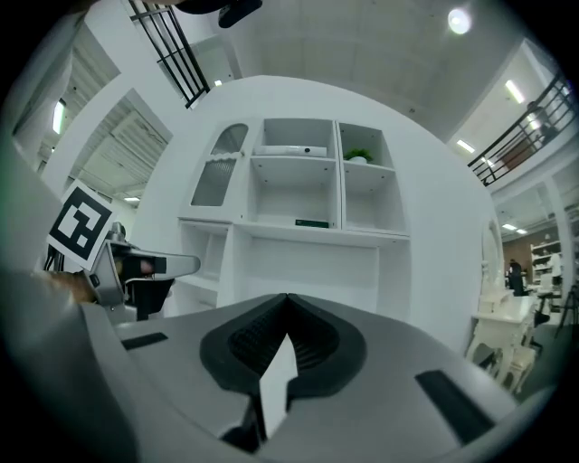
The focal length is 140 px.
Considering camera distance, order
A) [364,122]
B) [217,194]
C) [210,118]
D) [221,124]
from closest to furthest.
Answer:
[217,194], [221,124], [364,122], [210,118]

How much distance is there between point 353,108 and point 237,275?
1.648 meters

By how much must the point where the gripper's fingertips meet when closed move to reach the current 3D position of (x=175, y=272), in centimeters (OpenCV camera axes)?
(-11.7, -0.6, 1.1)

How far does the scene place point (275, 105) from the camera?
100.7 centimetres

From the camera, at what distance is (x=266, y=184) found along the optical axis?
2.549ft

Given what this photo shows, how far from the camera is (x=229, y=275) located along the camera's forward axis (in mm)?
476

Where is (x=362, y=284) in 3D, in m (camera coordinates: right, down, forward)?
(0.358, 0.274, 0.605)

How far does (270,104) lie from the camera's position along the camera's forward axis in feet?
3.340

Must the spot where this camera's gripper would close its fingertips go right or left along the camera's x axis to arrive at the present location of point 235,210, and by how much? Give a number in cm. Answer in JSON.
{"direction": "left", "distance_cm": 20.3}

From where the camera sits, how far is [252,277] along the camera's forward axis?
2.137 feet

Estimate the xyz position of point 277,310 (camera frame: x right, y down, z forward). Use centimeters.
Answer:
(-1.0, 6.0, 9.2)

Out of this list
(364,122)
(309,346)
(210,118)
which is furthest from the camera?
(210,118)

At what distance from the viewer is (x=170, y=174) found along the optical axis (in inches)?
35.04

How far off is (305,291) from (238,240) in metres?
0.391

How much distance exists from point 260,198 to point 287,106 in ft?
3.223

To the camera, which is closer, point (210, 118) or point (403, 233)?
point (403, 233)

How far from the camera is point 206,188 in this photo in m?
0.537

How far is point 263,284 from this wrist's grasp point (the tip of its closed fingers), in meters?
0.589

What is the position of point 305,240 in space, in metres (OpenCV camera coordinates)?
(0.070, 0.050, 0.631)

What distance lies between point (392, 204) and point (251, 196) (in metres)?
0.659

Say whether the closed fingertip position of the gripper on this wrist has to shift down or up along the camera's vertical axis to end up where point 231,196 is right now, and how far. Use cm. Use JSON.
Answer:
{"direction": "up", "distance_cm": 18.2}

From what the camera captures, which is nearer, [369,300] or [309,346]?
[309,346]

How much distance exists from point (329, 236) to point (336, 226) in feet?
0.220

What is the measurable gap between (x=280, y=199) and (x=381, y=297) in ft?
2.420

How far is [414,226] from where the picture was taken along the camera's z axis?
0.653m

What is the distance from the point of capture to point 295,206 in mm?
744

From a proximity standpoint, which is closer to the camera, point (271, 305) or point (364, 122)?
point (271, 305)
